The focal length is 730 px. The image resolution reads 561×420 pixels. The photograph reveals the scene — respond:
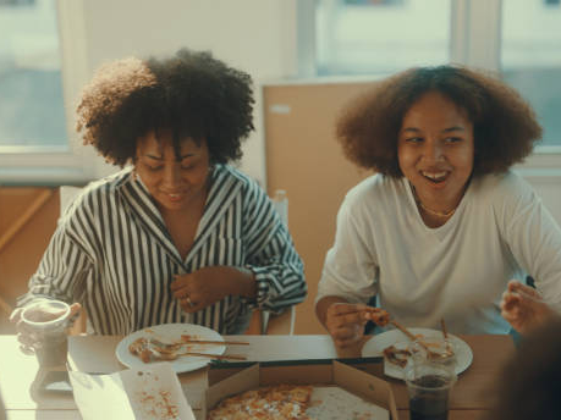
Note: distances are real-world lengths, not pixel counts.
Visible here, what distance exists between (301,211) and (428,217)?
0.99m

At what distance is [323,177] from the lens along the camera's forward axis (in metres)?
2.80

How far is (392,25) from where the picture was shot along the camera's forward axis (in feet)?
9.73

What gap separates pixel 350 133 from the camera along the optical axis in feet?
6.59

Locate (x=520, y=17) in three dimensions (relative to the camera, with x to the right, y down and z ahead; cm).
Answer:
(97, -78, 289)

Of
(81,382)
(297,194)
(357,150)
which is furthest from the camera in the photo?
(297,194)

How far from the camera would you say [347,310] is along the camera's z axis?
5.17 feet

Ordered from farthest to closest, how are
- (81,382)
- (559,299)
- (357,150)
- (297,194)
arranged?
(297,194)
(357,150)
(559,299)
(81,382)

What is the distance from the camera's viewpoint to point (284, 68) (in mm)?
2859

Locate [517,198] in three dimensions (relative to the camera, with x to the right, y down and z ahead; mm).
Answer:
(595, -29, 1802)

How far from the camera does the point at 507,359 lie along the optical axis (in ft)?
1.98

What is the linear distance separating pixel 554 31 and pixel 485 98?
4.27 ft

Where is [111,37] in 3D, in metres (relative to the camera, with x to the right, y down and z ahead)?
(-0.66, -0.67, 2.86)

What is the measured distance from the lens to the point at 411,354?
1465 millimetres

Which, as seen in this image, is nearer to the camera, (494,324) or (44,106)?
(494,324)

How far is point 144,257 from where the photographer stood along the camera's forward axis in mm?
1817

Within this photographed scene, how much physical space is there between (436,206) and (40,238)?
1755mm

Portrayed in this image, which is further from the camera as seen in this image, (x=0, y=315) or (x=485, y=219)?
(x=0, y=315)

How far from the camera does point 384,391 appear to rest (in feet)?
4.17

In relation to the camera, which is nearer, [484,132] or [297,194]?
[484,132]

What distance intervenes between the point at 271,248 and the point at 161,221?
30cm

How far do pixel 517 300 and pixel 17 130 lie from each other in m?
2.44

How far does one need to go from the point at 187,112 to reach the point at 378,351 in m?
0.71
